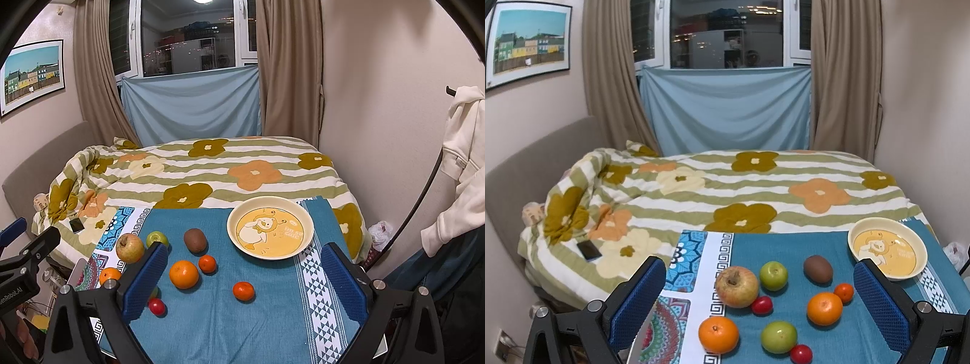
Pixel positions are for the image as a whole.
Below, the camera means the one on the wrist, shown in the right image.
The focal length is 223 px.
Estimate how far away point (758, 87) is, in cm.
149.9
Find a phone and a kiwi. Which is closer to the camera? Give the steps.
Phone: pixel (589, 250), depth ≈ 66.1 cm
Kiwi: pixel (818, 269), depth ≈ 38.5 cm
Comparison: 38.5 < 66.1
Answer: kiwi
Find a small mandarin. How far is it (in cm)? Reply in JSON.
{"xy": [844, 292], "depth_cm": 33.7}
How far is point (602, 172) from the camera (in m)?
1.046
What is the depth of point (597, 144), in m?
1.293
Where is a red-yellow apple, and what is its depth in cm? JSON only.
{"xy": [736, 287], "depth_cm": 32.4}
